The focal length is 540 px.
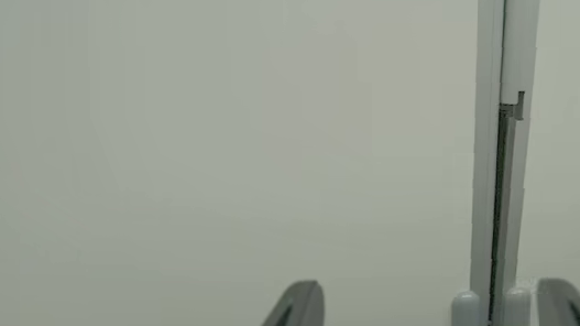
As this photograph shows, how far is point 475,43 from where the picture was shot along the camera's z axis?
2.052ft

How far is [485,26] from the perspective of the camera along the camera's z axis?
623mm

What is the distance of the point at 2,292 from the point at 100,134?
22.5 cm

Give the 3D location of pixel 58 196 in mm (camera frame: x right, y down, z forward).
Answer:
(-246, 41, 678)

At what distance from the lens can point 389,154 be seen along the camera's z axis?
0.658m

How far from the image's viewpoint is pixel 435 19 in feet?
2.042

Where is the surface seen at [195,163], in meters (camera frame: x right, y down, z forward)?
(-0.101, 0.003, 0.666)

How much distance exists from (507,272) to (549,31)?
0.317m

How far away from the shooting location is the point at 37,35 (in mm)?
642

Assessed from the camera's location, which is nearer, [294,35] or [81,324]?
[294,35]

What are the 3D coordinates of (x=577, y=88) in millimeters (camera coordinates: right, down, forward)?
(351, -100, 628)

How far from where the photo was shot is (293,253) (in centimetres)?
68.9

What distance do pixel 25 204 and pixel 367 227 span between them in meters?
0.376

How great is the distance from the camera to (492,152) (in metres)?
0.656

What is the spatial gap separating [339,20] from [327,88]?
0.242ft

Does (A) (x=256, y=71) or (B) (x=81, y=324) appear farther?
(B) (x=81, y=324)

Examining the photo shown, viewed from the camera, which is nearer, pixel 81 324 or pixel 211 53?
pixel 211 53

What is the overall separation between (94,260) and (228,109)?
0.238m

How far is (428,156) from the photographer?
0.658 metres

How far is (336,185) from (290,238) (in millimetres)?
88

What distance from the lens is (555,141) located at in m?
0.645
